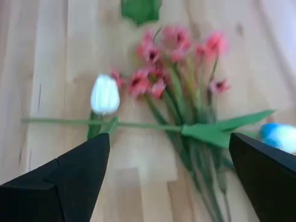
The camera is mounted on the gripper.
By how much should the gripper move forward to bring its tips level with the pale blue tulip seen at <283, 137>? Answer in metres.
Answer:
0.10 m
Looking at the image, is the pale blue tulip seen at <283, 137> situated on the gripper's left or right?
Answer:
right
